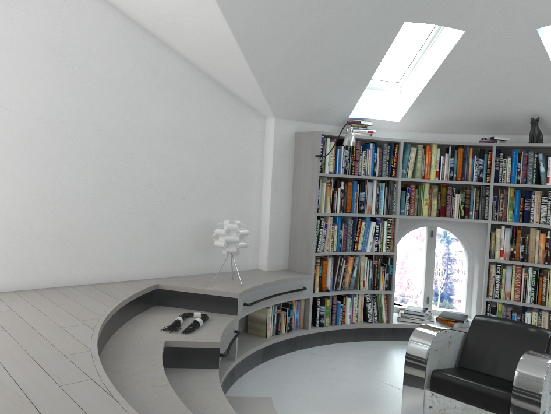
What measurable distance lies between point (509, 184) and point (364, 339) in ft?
6.87

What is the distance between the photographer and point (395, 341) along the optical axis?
5289mm

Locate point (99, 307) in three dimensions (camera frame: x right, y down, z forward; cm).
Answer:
(-113, 64, 335)

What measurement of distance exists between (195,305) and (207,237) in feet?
2.56

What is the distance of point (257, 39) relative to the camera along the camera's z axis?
3.85 m

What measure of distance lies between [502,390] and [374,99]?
320 centimetres

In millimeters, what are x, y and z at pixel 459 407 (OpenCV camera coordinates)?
(1091, 1187, 3093)

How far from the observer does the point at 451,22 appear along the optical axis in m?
4.27

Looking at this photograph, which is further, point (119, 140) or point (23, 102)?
point (119, 140)

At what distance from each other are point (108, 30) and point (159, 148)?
1.00 m

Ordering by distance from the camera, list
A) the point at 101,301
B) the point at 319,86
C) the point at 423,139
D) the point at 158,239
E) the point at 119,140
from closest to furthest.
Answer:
the point at 101,301
the point at 119,140
the point at 158,239
the point at 319,86
the point at 423,139

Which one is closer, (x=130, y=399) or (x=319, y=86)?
(x=130, y=399)

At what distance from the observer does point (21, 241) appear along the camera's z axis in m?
3.66

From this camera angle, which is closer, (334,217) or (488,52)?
(488,52)

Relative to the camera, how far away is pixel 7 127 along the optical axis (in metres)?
3.55

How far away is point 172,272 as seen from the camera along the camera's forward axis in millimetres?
4461

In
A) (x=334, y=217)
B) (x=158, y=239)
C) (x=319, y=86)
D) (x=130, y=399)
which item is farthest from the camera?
(x=334, y=217)

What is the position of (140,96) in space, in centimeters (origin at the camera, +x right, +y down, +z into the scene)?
(-109, -89, 415)

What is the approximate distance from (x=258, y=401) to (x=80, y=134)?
7.55 ft

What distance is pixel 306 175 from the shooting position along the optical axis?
495 cm

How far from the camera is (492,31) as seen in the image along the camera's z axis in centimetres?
432

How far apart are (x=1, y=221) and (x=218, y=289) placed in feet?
5.31

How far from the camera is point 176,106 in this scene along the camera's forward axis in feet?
14.3
